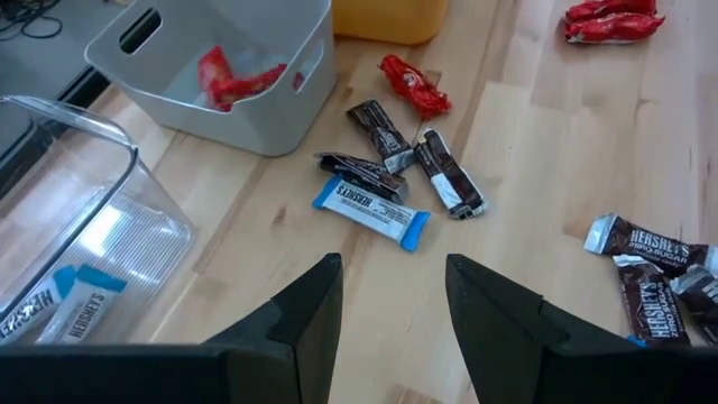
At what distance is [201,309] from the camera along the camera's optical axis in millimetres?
275

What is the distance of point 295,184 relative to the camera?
1.051ft

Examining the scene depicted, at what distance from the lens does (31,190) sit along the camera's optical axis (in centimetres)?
35.3

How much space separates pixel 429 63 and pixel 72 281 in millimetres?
374

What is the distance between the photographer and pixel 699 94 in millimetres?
317

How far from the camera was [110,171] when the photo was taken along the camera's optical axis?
1.155 ft

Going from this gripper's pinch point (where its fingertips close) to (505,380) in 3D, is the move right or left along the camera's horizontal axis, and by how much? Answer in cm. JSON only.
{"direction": "right", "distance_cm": 1.8}

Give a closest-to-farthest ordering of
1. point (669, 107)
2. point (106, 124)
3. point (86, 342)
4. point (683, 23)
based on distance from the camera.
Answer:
point (106, 124)
point (86, 342)
point (669, 107)
point (683, 23)

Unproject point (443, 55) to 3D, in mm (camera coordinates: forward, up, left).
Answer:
(377, 156, -85)

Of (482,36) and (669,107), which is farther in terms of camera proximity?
(482,36)

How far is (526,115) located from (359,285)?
21.5cm

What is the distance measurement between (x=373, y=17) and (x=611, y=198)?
0.892 feet

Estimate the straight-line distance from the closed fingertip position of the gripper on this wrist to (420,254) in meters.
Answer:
0.172

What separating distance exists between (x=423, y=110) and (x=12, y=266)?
1.264 feet

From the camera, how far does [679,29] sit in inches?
14.05

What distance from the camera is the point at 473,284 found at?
0.277 ft

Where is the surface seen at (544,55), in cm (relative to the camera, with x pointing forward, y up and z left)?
(36.1, 15.0, -18.3)

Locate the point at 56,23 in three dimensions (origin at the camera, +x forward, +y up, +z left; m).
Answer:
(2.079, 1.052, 1.765)

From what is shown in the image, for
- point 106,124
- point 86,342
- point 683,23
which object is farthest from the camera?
point 683,23

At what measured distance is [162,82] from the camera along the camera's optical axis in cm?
38.8

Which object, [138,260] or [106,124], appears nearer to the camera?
[106,124]

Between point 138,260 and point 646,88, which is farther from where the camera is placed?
point 646,88

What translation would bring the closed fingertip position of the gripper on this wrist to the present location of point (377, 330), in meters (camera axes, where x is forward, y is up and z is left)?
(0.144, -0.068, -0.001)

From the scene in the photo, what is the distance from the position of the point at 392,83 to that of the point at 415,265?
17.9 centimetres

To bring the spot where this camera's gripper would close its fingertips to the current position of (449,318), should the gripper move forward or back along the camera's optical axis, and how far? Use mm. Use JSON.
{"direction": "forward", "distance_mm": 143}

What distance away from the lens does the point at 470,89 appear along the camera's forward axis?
351 mm

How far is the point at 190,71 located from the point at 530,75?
0.360 meters
